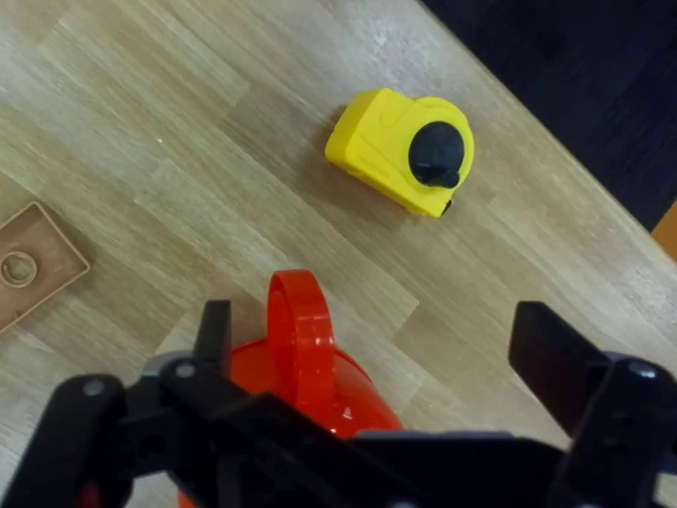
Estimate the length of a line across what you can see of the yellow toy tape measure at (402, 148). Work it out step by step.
Actual size: about 5.2 cm
Opposite edges: (377, 189), (435, 97)
Size in the image = sqrt((435 - 377)^2 + (189 - 97)^2) = 109 px
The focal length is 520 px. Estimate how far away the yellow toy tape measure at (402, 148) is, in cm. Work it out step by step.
Depth = focal length * actual size / size in the image = 520 * 5.2 / 109 = 24.8 cm
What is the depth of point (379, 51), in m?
0.271
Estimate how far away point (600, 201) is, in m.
0.302
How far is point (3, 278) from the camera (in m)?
0.246
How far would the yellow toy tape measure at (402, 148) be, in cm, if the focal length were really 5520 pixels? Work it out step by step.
Depth = focal length * actual size / size in the image = 5520 * 5.2 / 109 = 263.3 cm
